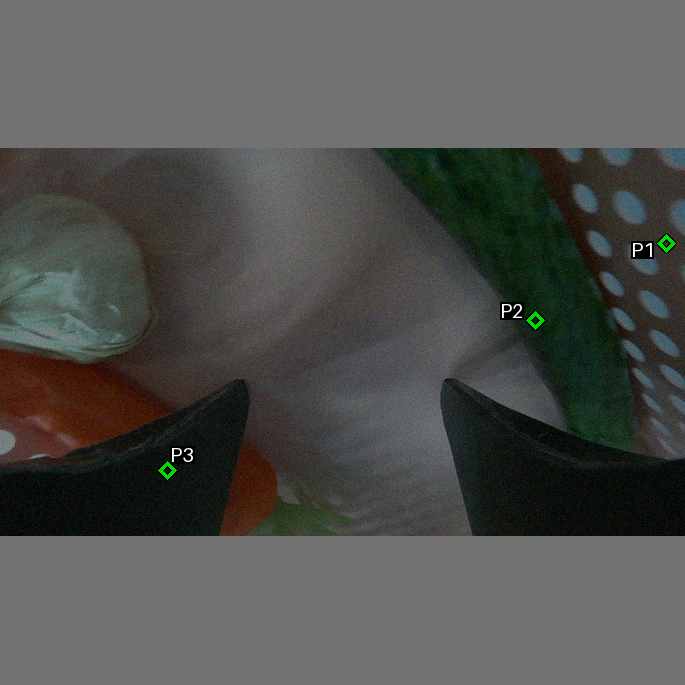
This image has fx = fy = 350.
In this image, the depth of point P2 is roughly 10.6 cm.
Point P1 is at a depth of 7.8 cm.
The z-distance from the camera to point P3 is 8.0 cm.
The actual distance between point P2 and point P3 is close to 11.0 cm.
